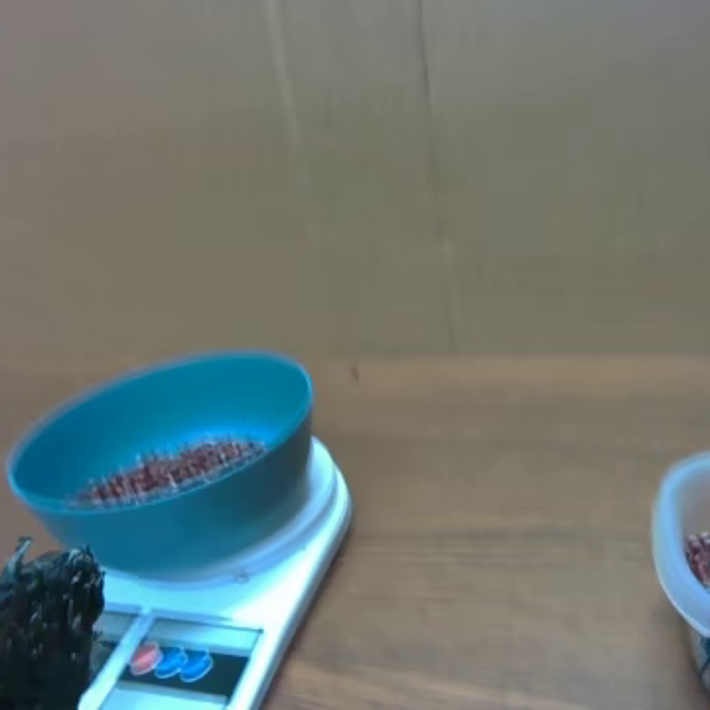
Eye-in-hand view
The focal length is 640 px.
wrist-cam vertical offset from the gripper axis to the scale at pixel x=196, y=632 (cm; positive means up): -19.4
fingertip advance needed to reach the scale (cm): 16.4
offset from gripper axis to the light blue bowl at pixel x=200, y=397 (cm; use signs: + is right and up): -15.3, -14.2
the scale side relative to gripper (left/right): left
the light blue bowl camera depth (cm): 44.5
